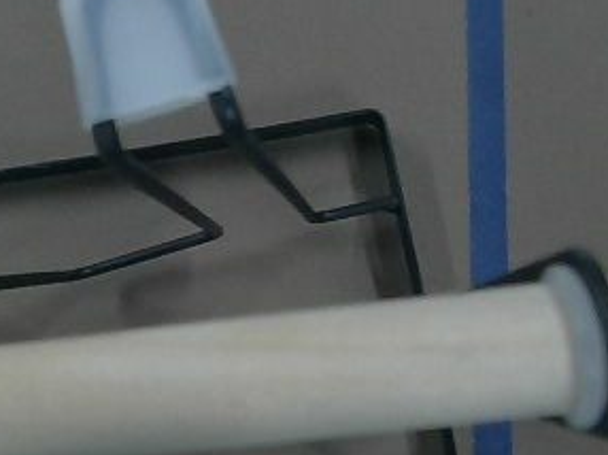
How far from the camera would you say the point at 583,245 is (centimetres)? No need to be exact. 28 centimetres
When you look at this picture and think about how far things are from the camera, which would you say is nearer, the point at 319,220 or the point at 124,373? The point at 124,373
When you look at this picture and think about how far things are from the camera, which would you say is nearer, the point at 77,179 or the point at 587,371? The point at 587,371
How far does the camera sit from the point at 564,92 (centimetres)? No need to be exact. 29 centimetres
